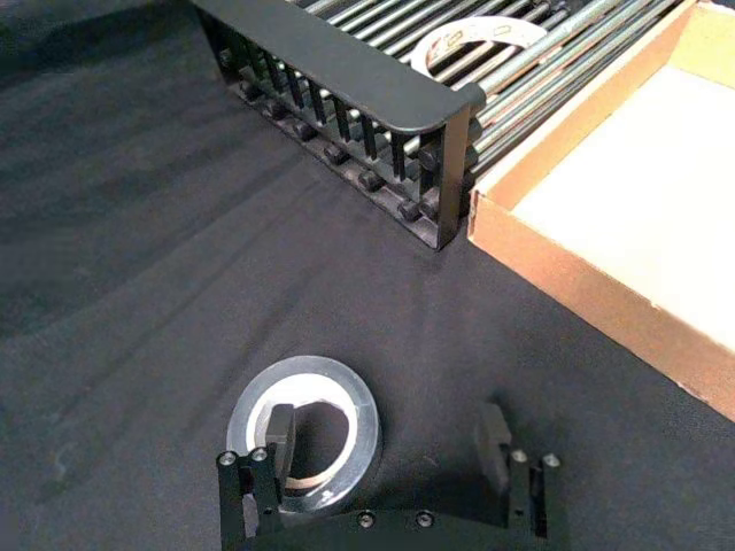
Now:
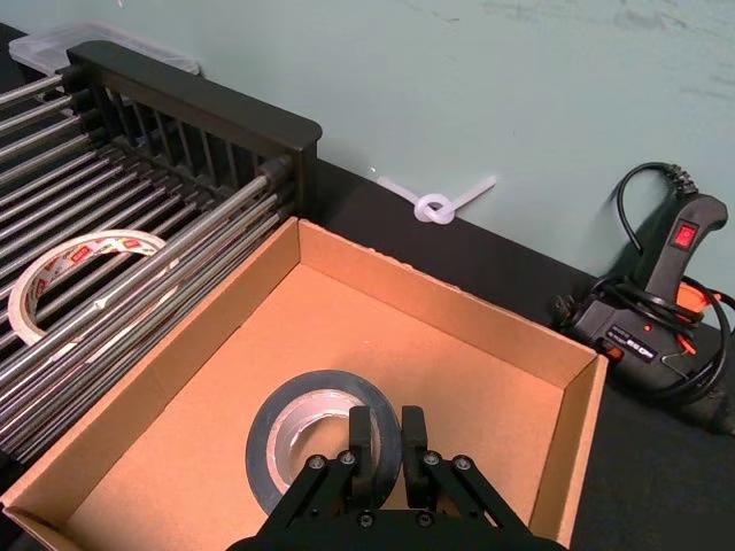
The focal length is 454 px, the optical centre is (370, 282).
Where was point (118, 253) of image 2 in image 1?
[484, 42]
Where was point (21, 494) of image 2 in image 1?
[492, 184]
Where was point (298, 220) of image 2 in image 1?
[695, 3]
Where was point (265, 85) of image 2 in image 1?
out of view
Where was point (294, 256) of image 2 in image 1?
[669, 52]
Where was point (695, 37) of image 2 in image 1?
out of view
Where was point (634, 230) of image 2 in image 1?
out of view
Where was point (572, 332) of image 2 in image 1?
out of view
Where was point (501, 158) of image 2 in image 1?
out of view
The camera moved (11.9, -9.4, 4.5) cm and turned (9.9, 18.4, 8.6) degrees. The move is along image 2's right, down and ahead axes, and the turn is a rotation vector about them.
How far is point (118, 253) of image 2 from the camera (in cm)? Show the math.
Same point in image 1: (484, 42)
Lens distortion: small
With the camera's turn undone = (484, 42) rotated by (-9.9, -18.4, -8.6) degrees = (305, 135)
Disparity in x = 305 - 118 = 187 px
Pixels from centre = 305 - 370 = -65 px
Depth = (focal length * move right - pixels from centre * move ahead) / disparity = (454 * 11.9 - (-65) * 4.5) / 187 = (5402.6 - (-292.5)) / 187 = 5695.1 / 187 = 30.5 cm
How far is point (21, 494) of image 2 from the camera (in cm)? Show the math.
Same point in image 1: (492, 184)
Lens distortion: small
With the camera's turn undone = (492, 184) rotated by (-9.9, -18.4, -8.6) degrees = (333, 260)
Disparity in x = 333 - 21 = 312 px
Pixels from centre = 333 - 370 = -37 px
Depth = (focal length * move right - pixels from centre * move ahead) / disparity = (454 * 11.9 - (-37) * 4.5) / 312 = (5402.6 - (-166.5)) / 312 = 5569.1 / 312 = 17.8 cm
